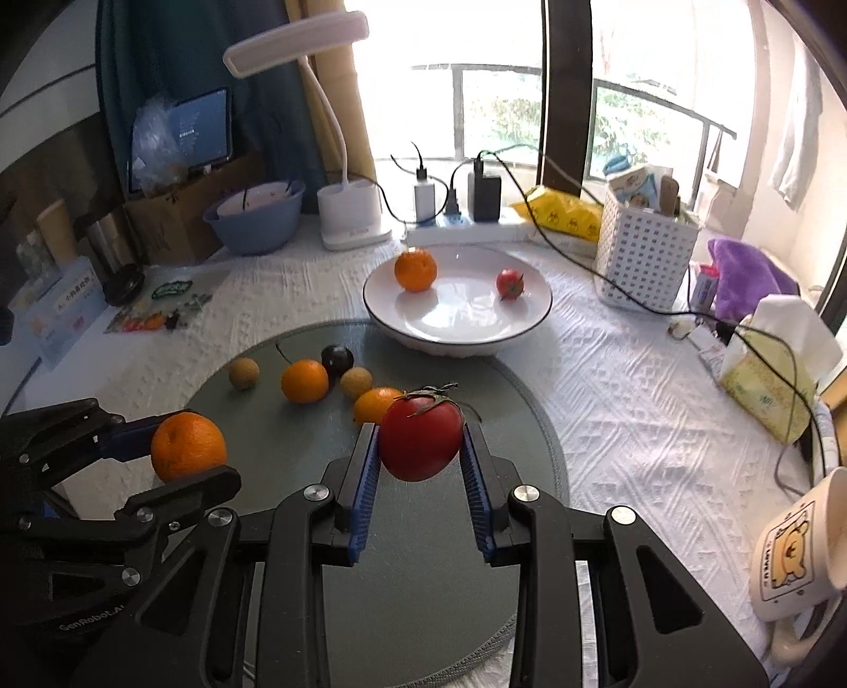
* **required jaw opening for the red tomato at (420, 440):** 3 centimetres.
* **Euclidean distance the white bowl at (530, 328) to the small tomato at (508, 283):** 8 centimetres.
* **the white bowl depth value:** 24 centimetres.
